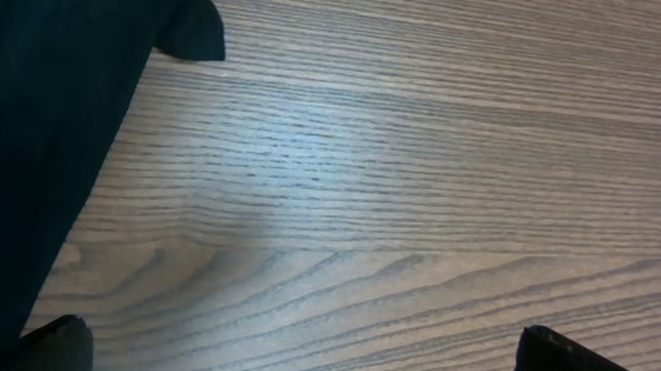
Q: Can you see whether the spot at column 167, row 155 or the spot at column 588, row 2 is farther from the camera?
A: The spot at column 588, row 2 sits farther back.
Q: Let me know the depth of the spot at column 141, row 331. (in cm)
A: Maybe 22.4 centimeters.
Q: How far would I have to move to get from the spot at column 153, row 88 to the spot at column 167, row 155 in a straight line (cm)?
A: Best guess: 3.4 centimeters.
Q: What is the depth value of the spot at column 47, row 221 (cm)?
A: Estimated at 20.2 centimeters.
